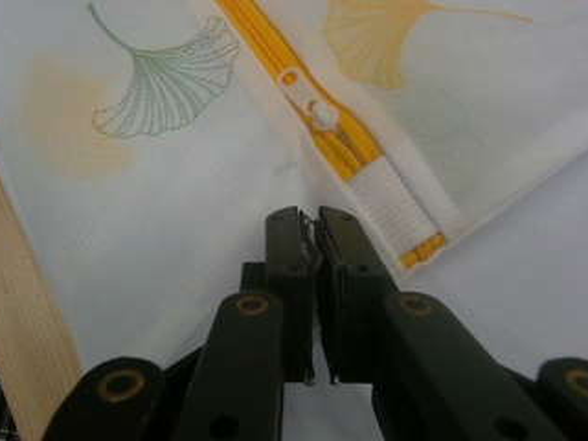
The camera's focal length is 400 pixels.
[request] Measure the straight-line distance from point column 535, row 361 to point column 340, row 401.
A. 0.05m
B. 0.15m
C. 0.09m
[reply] A
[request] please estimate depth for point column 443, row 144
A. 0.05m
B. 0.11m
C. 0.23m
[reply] B
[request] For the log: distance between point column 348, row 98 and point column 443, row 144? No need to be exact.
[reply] 0.03m.
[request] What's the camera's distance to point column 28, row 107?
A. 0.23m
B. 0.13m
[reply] B
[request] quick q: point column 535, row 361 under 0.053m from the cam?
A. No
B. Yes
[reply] A
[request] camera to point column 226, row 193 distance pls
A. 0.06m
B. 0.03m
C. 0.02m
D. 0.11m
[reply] D
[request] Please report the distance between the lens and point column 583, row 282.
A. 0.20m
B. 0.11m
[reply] B
